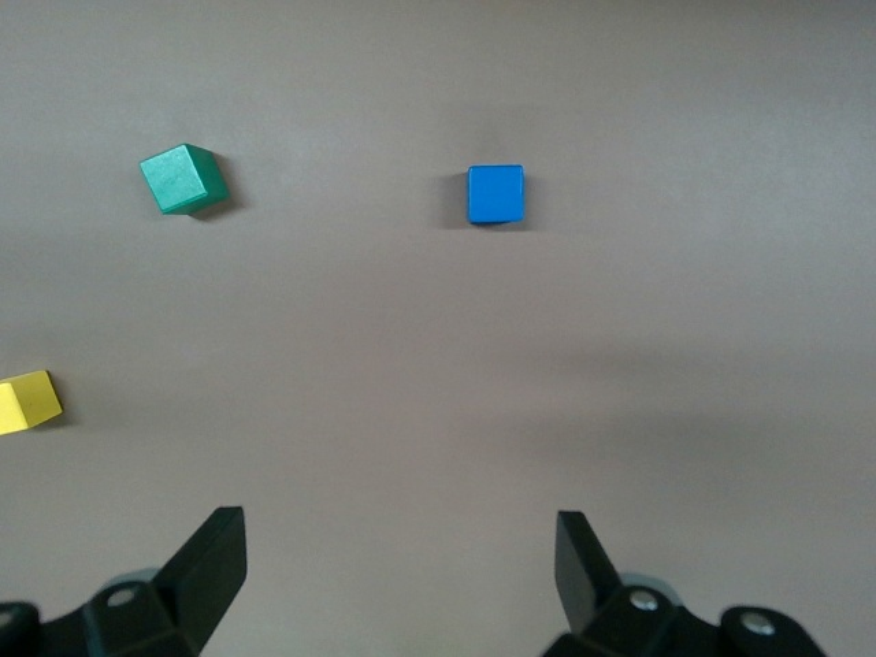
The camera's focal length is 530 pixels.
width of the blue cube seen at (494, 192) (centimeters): 5.3
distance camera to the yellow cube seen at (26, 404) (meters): 0.529
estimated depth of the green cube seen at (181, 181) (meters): 0.476
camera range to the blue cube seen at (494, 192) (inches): 18.9
